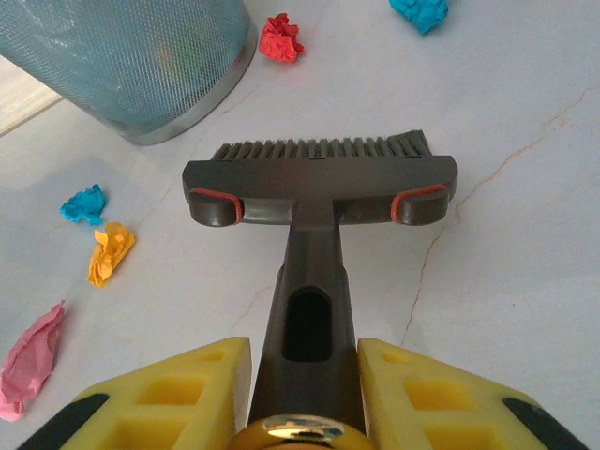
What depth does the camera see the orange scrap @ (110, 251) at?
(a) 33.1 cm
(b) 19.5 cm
(a)
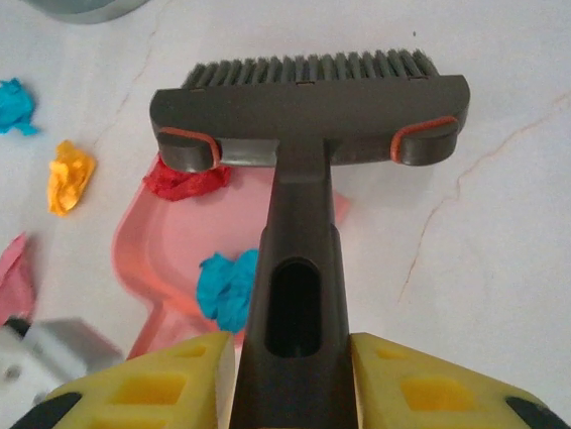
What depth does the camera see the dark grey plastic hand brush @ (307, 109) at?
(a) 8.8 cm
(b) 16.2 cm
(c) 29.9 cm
(b)
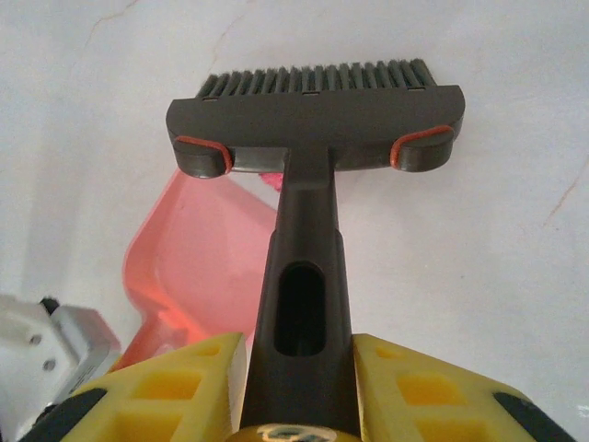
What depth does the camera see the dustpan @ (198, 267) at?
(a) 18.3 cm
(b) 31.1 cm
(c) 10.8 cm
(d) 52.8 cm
(b)
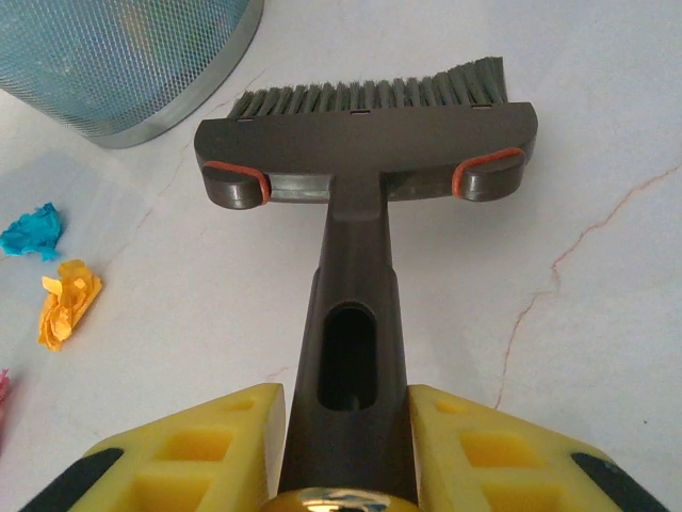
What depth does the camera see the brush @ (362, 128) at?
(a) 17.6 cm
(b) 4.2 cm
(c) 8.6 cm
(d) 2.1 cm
(a)
